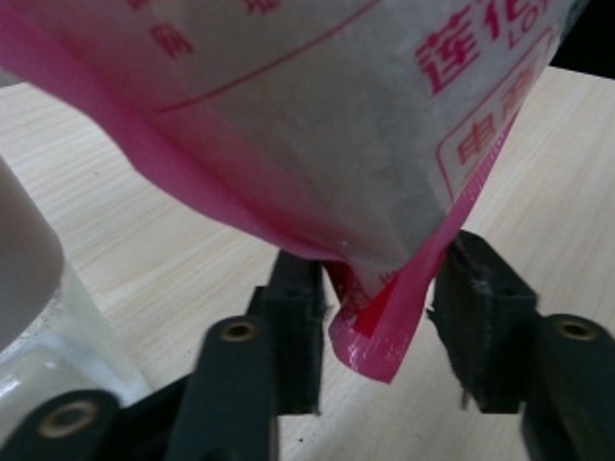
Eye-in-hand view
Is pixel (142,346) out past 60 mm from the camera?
yes

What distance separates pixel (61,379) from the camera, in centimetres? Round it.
15 cm

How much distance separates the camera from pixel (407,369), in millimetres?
135 mm

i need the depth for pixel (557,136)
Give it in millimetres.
226 mm

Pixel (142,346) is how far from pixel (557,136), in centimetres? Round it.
23 cm

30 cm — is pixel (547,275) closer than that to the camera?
yes

